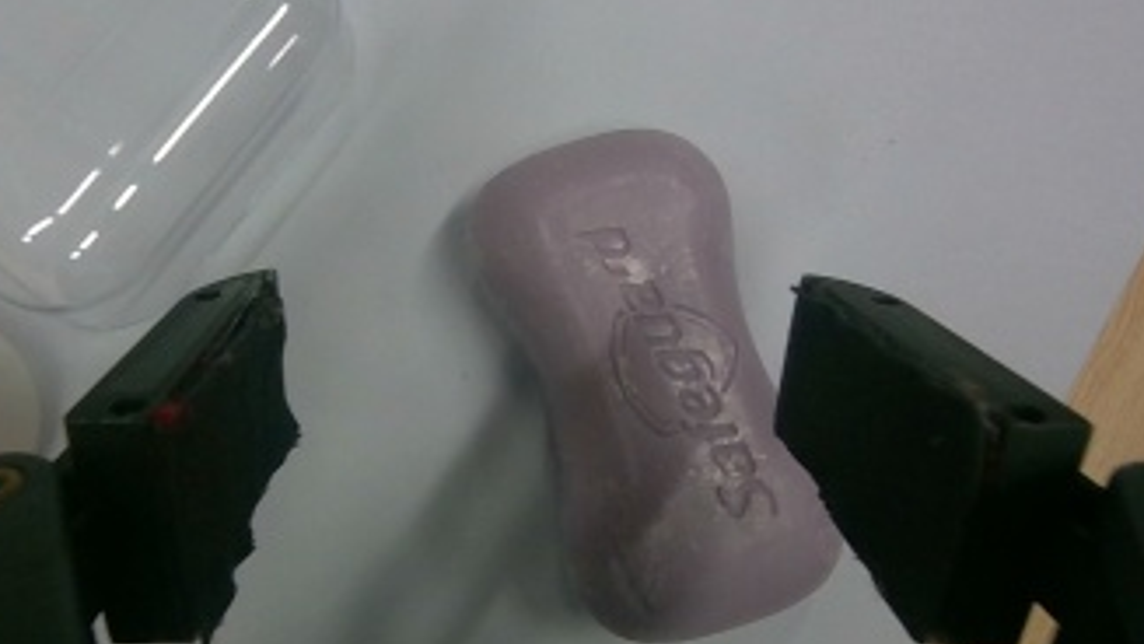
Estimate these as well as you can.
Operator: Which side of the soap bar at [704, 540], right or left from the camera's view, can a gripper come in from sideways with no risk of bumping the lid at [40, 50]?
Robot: right
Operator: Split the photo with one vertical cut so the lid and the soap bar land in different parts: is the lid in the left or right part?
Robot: left
